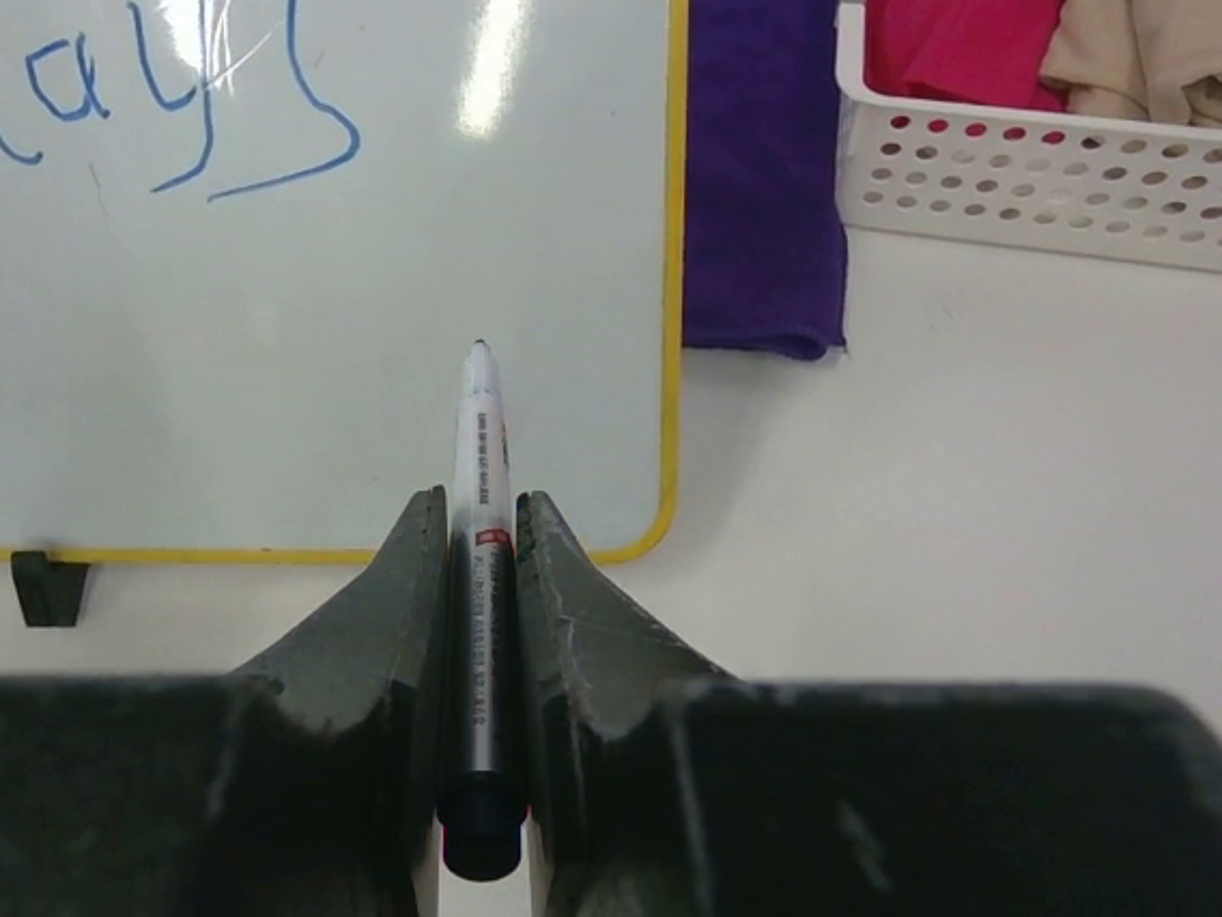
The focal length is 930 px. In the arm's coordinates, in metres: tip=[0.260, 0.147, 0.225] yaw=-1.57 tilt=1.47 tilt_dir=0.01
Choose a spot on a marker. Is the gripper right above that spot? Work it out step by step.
Marker: at (478, 422)
Where the gripper would land: (484, 508)
Gap right in the picture ≈ -0.004 m
Gap up in the picture ≈ 0.027 m
Picture right, in the arm's axes = (cos(yaw), sin(yaw)) = (cos(-1.57), sin(-1.57)) = (0.001, -1.000)
Picture up, in the arm's axes = (-sin(yaw), cos(yaw)) = (1.000, 0.001)
Move = gap right * picture right + gap up * picture up = -0.004 * (0.001, -1.000) + 0.027 * (1.000, 0.001) = (0.027, 0.004) m
Target = tip + move = (0.260, 0.147) + (0.027, 0.004) = (0.287, 0.151) m
Length of the move = sqrt(0.027^2 + 0.004^2) = 0.027 m
Lined up (within 0.02 m)? 0.027 >= 0.02, so no
